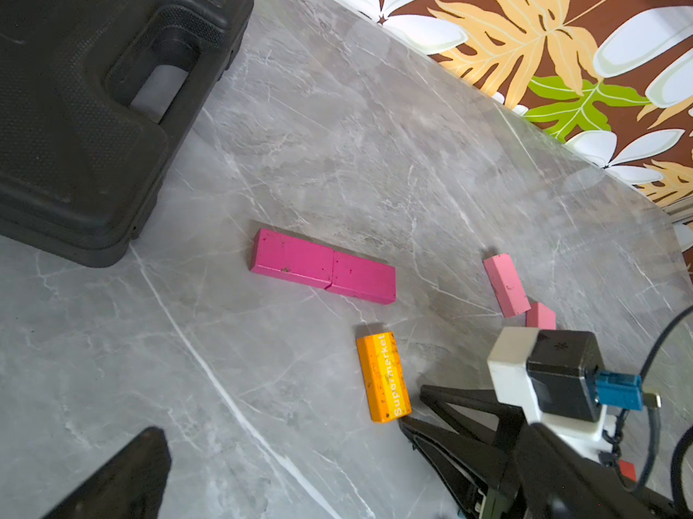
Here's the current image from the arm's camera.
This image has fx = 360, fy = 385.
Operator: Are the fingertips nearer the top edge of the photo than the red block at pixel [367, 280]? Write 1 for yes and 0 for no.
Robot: 0
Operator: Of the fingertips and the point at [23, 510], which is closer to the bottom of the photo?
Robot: the point at [23, 510]
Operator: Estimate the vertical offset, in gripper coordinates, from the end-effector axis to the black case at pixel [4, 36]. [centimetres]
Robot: up: 9.4
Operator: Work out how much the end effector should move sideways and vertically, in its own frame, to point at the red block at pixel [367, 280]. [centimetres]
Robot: right: 2.1 / down: 6.7
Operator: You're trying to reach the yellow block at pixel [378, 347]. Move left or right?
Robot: right
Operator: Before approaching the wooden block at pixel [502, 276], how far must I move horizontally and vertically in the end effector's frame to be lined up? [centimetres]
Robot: right: 16.8 / down: 11.0
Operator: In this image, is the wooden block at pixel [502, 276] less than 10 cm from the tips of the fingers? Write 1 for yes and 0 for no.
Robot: 0
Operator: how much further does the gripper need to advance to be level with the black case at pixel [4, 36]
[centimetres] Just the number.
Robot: 13.3
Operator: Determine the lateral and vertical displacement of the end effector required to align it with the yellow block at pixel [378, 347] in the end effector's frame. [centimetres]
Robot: right: 2.8 / down: 10.0
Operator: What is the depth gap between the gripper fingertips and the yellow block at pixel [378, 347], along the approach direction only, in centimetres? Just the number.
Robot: 14.8
